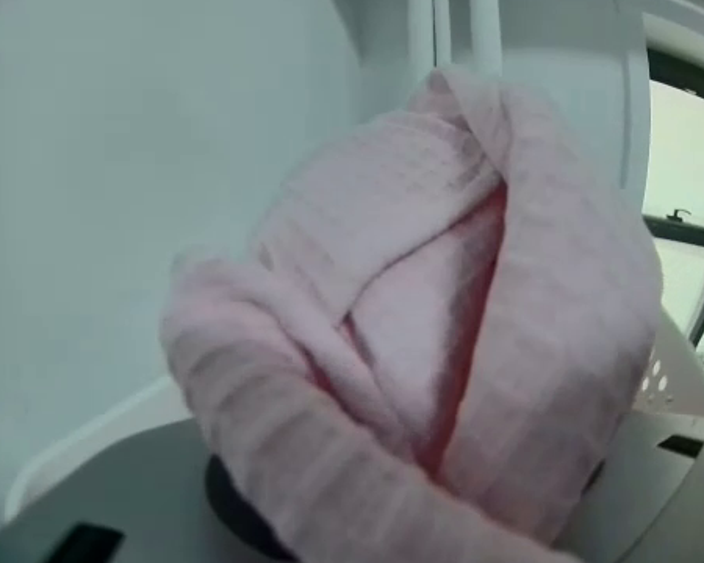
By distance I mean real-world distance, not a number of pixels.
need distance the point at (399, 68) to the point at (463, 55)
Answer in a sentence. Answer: The point at (399, 68) and the point at (463, 55) sit about 0.313 m from each other.
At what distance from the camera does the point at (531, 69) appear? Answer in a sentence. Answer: The point at (531, 69) lies at roughly 0.480 m from the camera.
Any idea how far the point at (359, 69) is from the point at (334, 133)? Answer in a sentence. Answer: The distance of the point at (359, 69) from the point at (334, 133) is about 0.362 m.
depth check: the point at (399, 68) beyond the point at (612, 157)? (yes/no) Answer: yes
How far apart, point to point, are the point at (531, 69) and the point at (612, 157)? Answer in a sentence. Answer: Measured point to point, the point at (531, 69) and the point at (612, 157) are 0.440 m apart.
